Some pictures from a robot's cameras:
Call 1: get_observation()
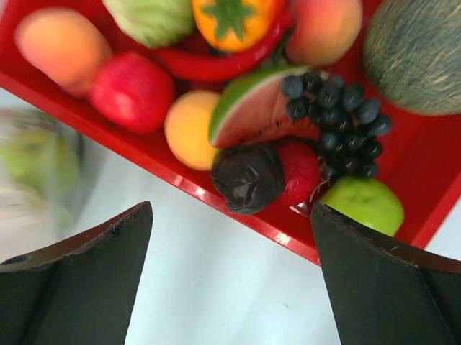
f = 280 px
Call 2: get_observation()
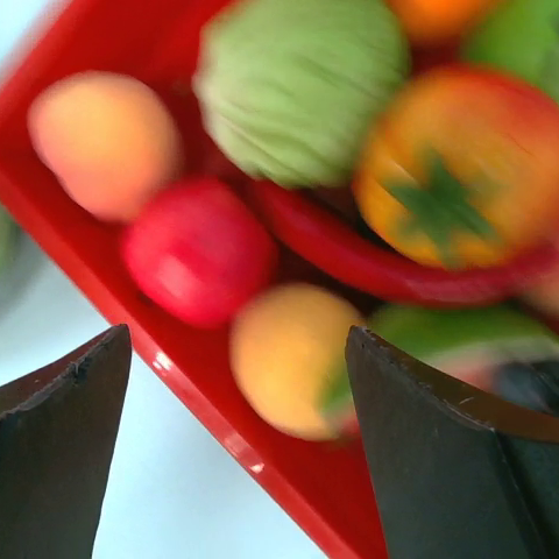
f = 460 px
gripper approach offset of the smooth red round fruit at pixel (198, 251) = 7 cm.
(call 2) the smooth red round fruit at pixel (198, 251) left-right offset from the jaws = Left 2 cm.
